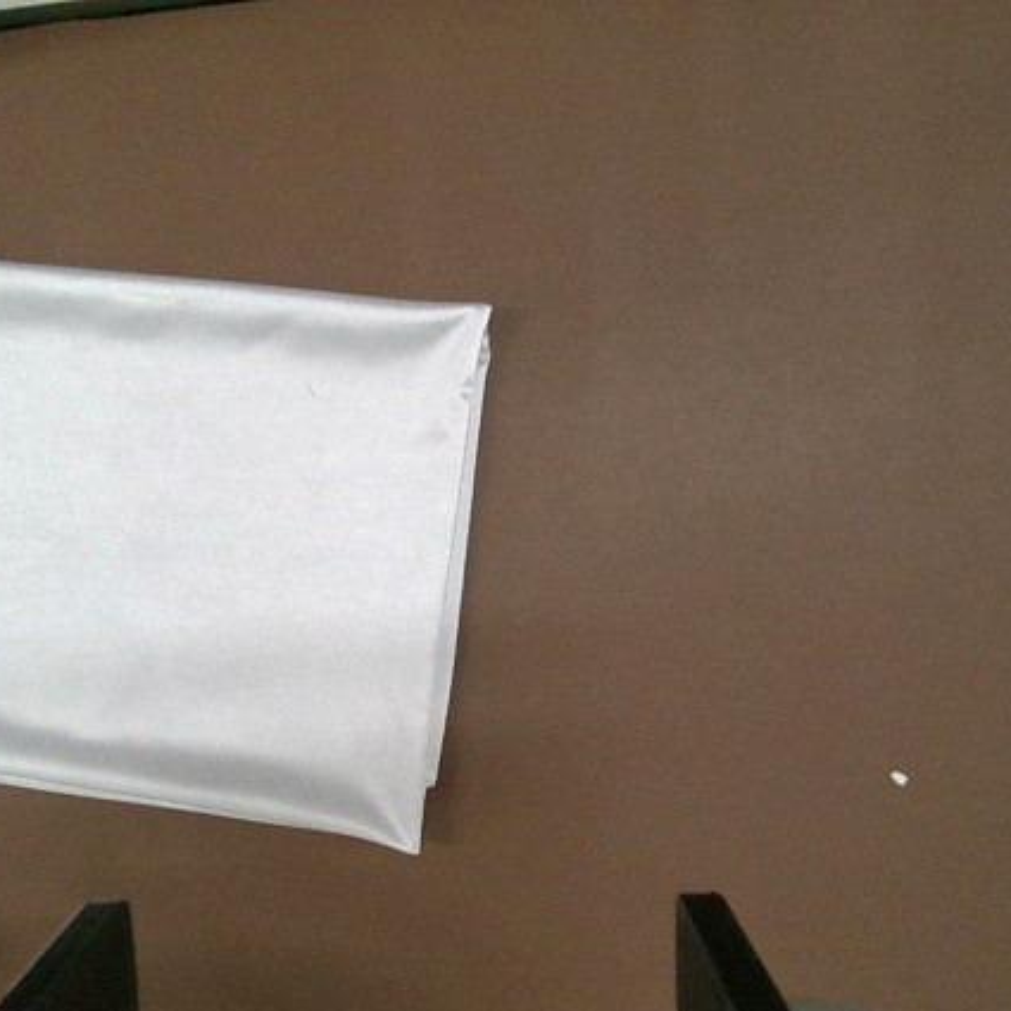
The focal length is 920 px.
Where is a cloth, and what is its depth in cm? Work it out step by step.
Position in the image: (53, 529)
Endpoints: (51, 787), (97, 273)
Size in the image = √((97 − 51)² + (787 − 273)²) = 516 px
Actual size ≈ 34.5 cm
Depth = focal length × actual size ÷ size in the image = 920 × 34.5 ÷ 516 = 61.5 cm
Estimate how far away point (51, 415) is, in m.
0.612
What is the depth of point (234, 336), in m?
0.597
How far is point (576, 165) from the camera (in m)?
0.576
